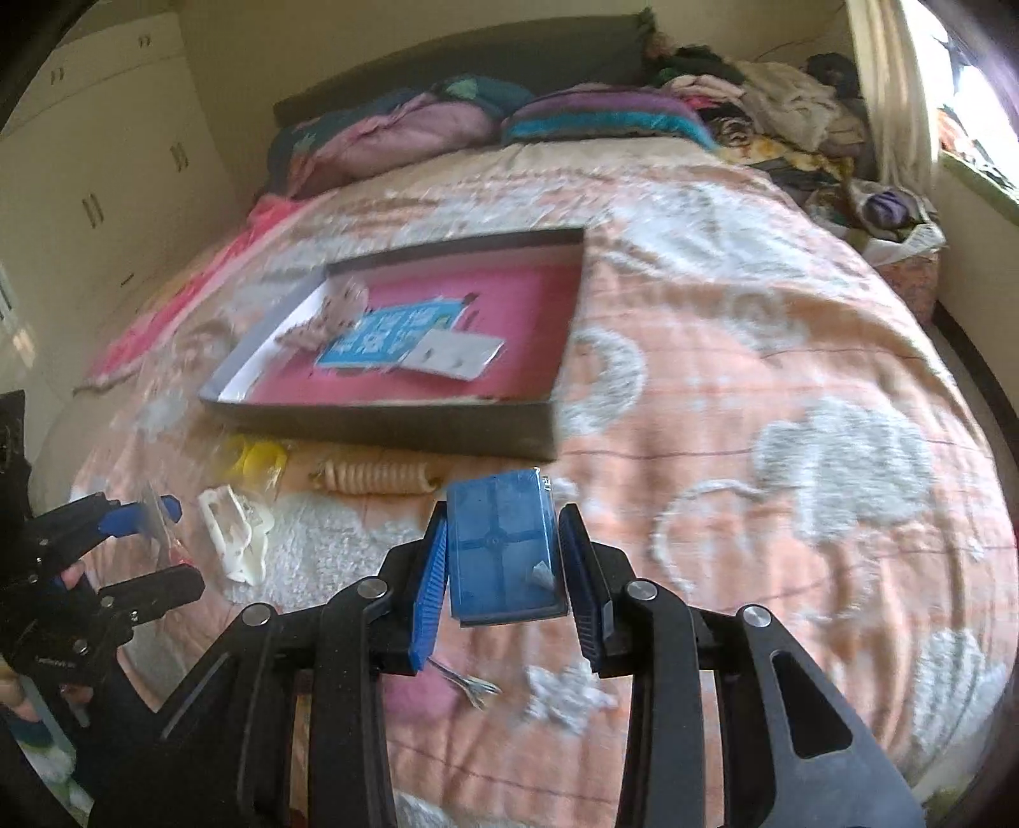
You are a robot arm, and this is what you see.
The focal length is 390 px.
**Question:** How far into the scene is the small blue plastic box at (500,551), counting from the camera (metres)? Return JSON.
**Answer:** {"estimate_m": 0.101}

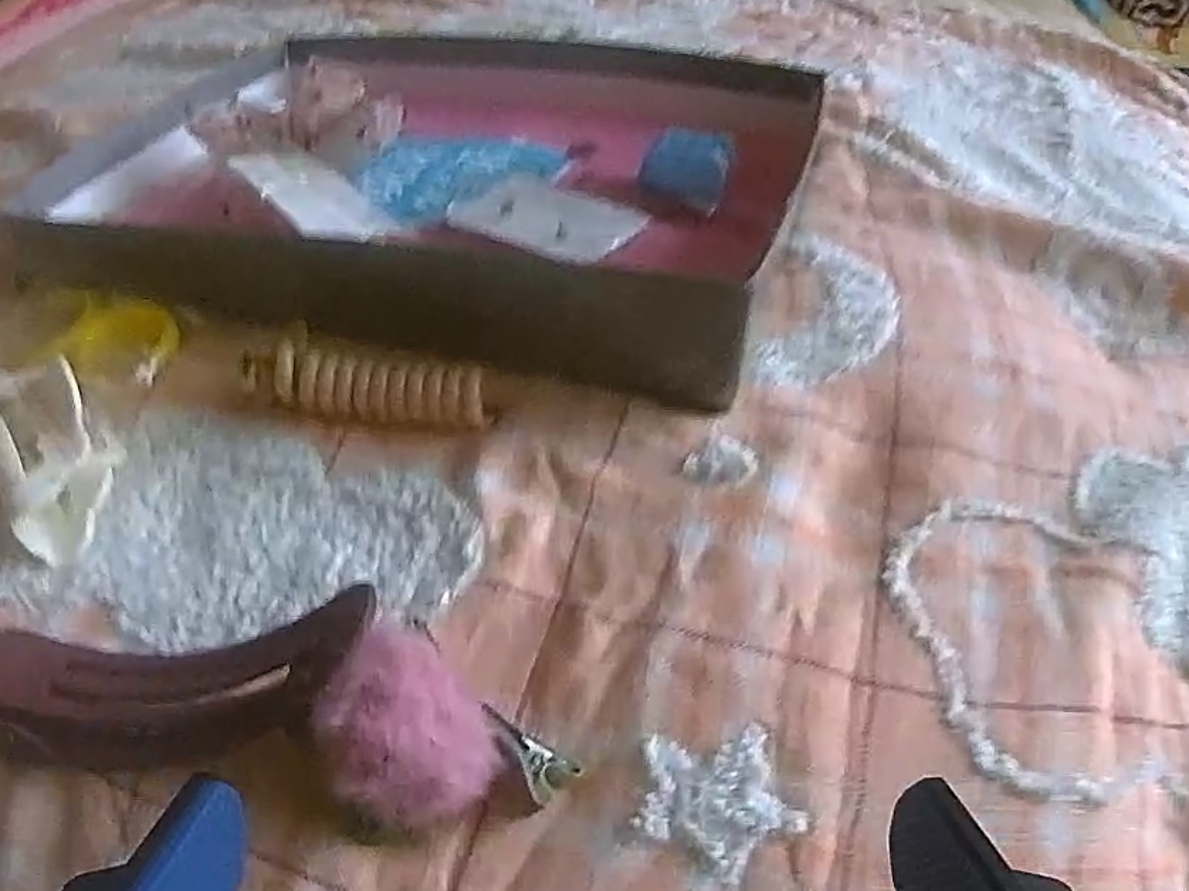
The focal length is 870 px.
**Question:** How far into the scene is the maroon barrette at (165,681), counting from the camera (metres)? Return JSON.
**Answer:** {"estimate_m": 0.179}

